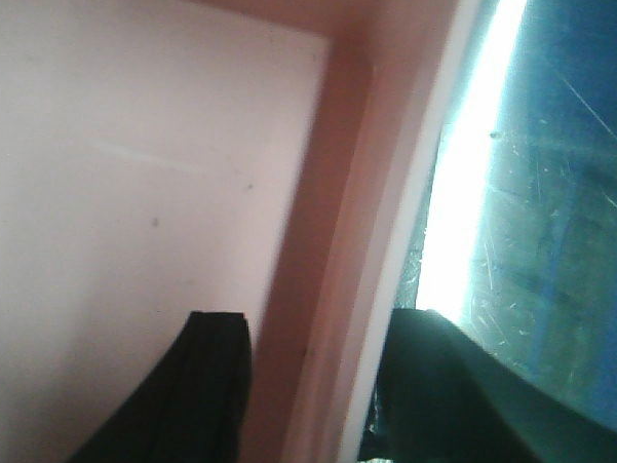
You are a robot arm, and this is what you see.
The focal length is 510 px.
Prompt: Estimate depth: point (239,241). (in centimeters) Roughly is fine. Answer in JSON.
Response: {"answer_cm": 23}

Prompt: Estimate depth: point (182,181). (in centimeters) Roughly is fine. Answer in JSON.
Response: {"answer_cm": 23}

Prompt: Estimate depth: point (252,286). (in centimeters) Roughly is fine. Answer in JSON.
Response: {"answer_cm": 23}

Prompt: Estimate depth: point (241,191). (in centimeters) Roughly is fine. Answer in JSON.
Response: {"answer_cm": 23}

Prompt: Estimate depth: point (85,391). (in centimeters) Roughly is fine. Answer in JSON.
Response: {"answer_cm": 22}

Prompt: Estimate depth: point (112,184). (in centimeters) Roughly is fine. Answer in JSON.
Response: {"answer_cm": 23}

